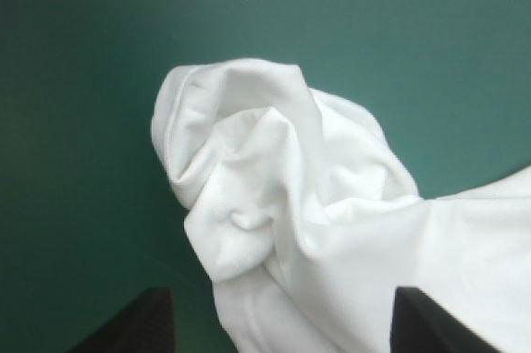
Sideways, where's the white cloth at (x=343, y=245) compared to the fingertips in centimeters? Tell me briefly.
Around 2.9 cm right.
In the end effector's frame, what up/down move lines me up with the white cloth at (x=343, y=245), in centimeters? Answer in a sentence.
The gripper should go 2.7 cm down.
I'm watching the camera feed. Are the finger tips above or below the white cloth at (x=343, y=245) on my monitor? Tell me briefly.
The finger tips appear below the white cloth at (x=343, y=245) in the image.
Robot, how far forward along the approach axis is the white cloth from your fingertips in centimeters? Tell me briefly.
Still 9.6 cm.
